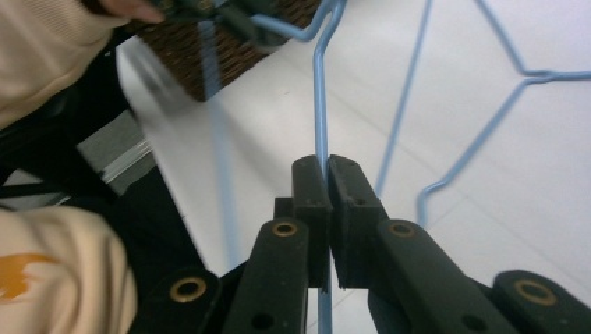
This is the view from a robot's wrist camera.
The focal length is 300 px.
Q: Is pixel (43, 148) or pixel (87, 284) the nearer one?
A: pixel (87, 284)
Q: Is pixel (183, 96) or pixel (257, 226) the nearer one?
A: pixel (257, 226)
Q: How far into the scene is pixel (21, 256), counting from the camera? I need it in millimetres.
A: 306
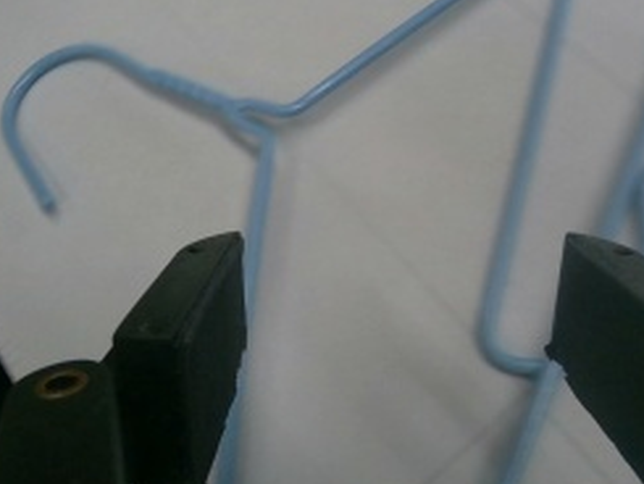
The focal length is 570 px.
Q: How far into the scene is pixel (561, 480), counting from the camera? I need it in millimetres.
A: 140
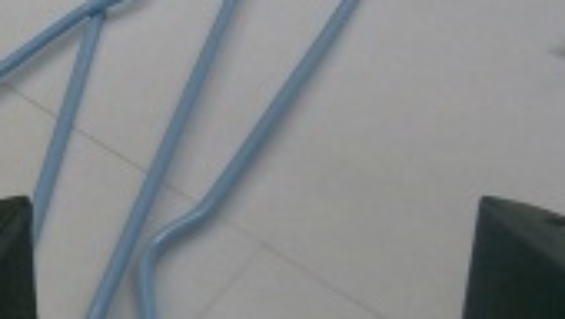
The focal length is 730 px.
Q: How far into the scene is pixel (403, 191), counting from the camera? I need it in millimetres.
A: 207
